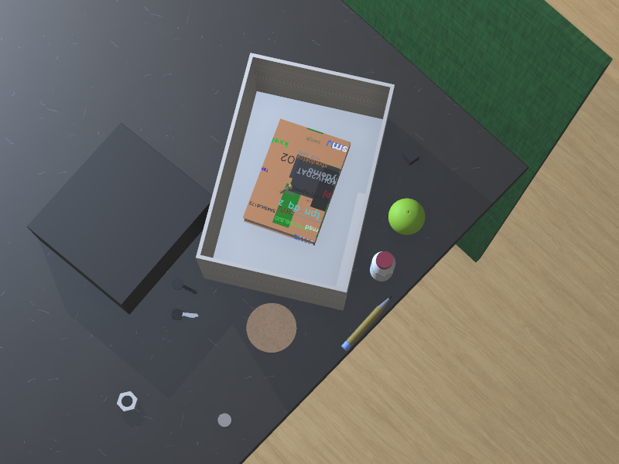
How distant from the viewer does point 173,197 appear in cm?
203.8

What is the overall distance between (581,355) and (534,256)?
11.12 inches

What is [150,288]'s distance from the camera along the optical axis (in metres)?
2.082

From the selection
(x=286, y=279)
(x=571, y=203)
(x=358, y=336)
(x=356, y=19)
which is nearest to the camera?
(x=286, y=279)

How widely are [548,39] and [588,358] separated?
1368mm

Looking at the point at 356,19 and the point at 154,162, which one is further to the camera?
the point at 356,19

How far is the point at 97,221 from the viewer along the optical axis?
202.7 centimetres

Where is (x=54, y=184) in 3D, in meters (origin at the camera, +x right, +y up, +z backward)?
(-0.474, 0.089, -2.144)

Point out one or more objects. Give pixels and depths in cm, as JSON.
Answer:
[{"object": "bottle", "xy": [382, 266], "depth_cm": 201.8}, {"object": "book", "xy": [307, 177], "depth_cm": 211.7}]

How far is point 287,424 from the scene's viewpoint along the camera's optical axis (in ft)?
9.550

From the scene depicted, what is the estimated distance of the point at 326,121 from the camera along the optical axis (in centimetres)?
217.3

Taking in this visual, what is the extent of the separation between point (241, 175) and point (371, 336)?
0.946m

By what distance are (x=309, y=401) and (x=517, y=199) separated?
83.0cm

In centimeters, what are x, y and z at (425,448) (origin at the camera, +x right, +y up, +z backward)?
(29.1, -54.4, -289.8)

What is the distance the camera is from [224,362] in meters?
2.064

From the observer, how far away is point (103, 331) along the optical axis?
207.7 centimetres

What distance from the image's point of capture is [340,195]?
7.012 ft

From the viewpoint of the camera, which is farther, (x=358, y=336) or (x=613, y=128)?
(x=613, y=128)
